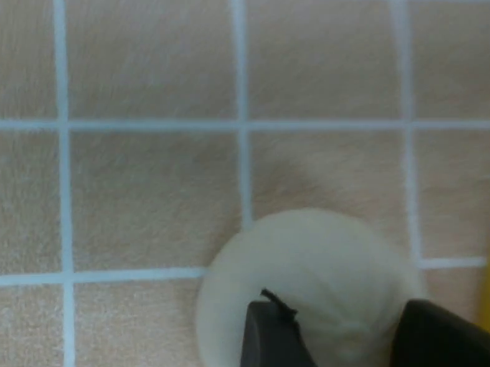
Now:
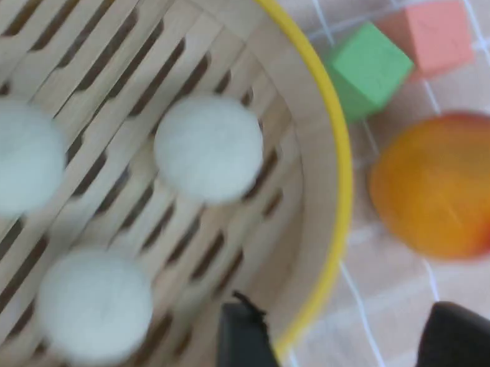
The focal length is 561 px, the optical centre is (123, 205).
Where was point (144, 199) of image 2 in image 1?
out of view
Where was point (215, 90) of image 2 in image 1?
out of view
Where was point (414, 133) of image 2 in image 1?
out of view
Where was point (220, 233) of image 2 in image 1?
out of view
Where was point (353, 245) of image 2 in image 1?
out of view
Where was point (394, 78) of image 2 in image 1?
out of view
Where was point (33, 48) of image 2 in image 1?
out of view
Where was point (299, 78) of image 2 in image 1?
out of view
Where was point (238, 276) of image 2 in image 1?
out of view
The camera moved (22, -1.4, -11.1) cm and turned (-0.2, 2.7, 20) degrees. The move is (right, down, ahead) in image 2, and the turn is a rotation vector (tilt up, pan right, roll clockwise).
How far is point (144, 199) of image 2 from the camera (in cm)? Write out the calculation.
Same point in image 1: out of view, so can't triangulate
Depth by eye ≈ 27.4 cm
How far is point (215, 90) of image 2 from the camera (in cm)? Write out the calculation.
Same point in image 1: out of view, so can't triangulate
Depth by eye ≈ 28.3 cm
